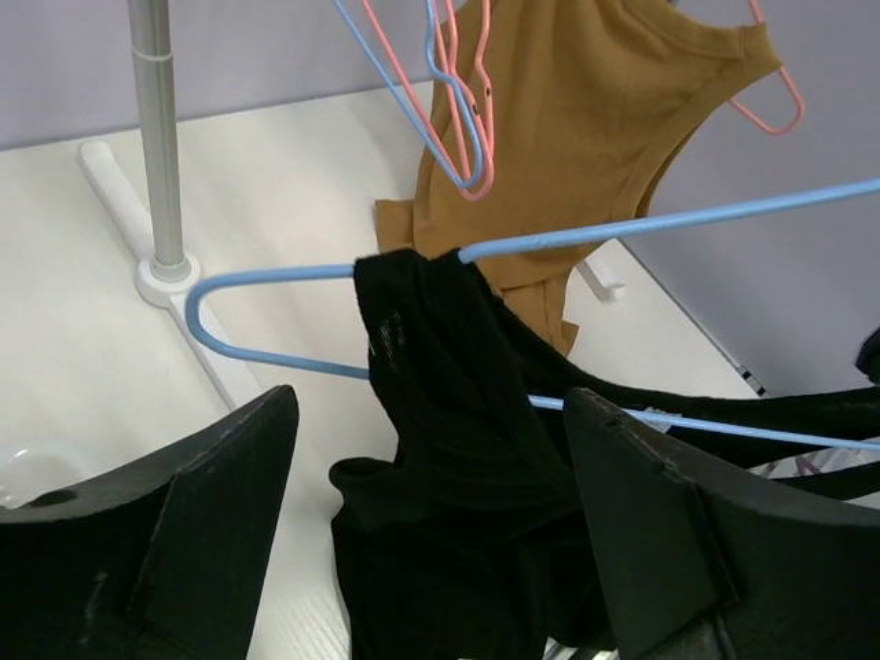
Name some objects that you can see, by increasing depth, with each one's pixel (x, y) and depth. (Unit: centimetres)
- clear plastic object: [29, 470], 33.9 cm
- white garment rack: [300, 616], 42.5 cm
- brown tank top: [594, 101], 54.3 cm

